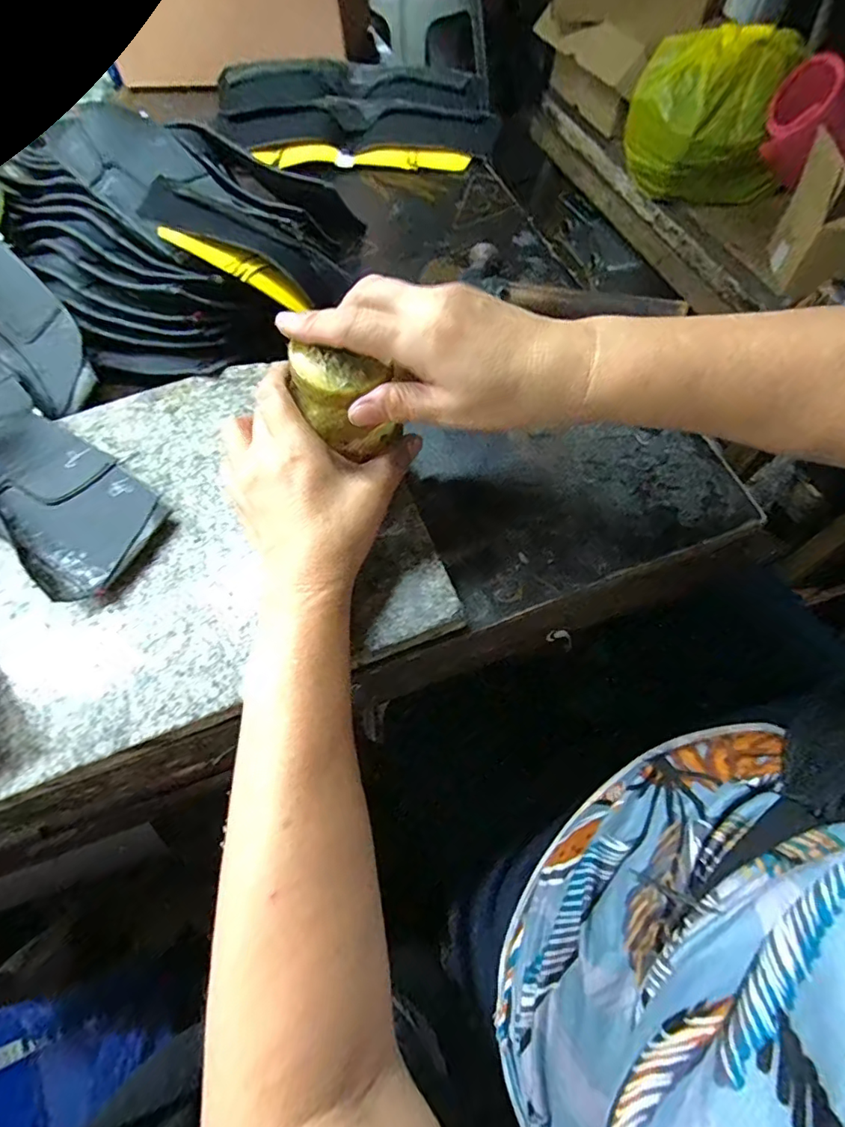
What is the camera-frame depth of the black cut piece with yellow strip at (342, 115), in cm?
58.1
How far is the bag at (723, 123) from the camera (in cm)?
82.4
